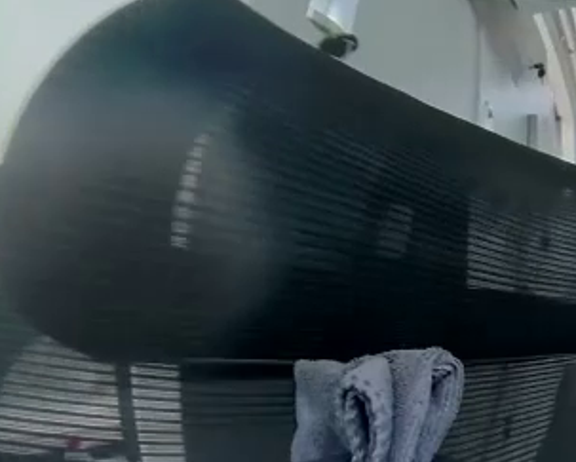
Query: Let me know the depth of the spot at pixel (493, 99). Report lengths in cm. Roughly is fine. Leave out the unit.
Result: 41
Query: distance from the spot at pixel (493, 99) to the grey cloth at pixel (379, 405)? Report lengths in cm. Roughly is fine. Leave out the unit.
Result: 54
Query: Please report the distance between the lens and the spot at pixel (462, 67). Report lengths in cm. Roughly is fine. Leave out the unit.
Result: 35
